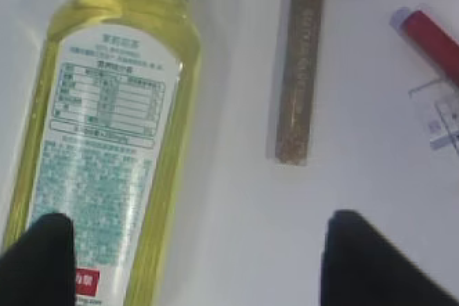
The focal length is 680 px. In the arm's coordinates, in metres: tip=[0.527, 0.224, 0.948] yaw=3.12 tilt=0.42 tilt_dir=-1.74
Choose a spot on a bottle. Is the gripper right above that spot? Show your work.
Bottle: pixel (114, 132)
Where the gripper would land: (171, 184)
Offset right in the picture: about -0.020 m
Offset up in the picture: about 0.019 m
Picture right, in the arm's axes = (cos(yaw), sin(yaw)) = (cos(3.12), sin(3.12)) = (-1.000, 0.022)
Picture up, in the arm's axes = (-sin(yaw), cos(yaw)) = (-0.022, -1.000)
Move = offset right * picture right + offset up * picture up = -0.020 * (-1.000, 0.022) + 0.019 * (-0.022, -1.000) = (0.020, -0.019) m
Target = tip + move = (0.527, 0.224) + (0.020, -0.019) = (0.547, 0.205) m
Distance to move = sqrt(0.020^2 + (-0.019)^2) = 0.028 m
Lined up (within 0.02 m)? 0.028 >= 0.02, so no
